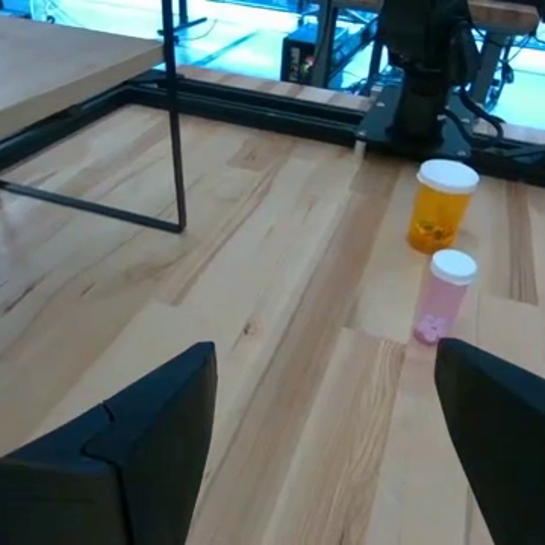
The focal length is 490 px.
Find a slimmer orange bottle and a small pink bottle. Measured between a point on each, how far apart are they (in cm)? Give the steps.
Slimmer orange bottle: pixel (448, 179), depth ~ 37.7 cm
Small pink bottle: pixel (451, 274), depth ~ 28.9 cm
Gap in the image plane ~ 7.9 cm
Depth gap = 37.7 - 28.9 = 8.8 cm
Straight-line distance = sqrt(gap in the image plane**2 + depth gap**2) = sqrt(7.9**2 + 8.8**2) = 11.8 cm
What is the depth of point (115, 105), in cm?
61.6
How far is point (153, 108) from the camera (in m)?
0.628
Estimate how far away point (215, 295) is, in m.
0.351
